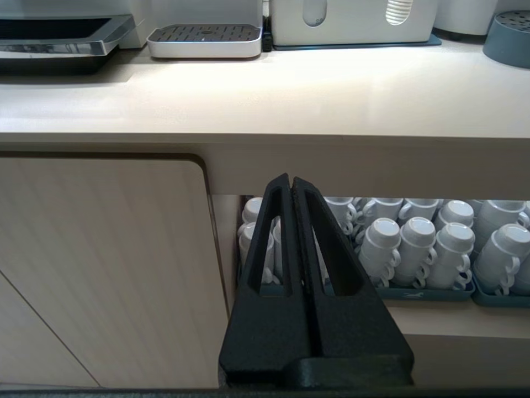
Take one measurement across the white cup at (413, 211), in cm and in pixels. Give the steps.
Actual size ≈ 7.7 cm
Endpoints: (398, 211), (434, 211)
Size in pixels = 434 − 398 = 36 px
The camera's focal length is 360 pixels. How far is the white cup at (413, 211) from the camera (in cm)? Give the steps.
Distance = focal length × actual size ÷ size in pixels = 360 × 7.7 ÷ 36 = 77.0 cm
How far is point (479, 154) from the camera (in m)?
0.43
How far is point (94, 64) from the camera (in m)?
0.56
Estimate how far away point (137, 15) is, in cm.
59.6
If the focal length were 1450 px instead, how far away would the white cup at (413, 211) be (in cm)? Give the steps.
Distance = focal length × actual size ÷ size in pixels = 1450 × 7.7 ÷ 36 = 310.1 cm
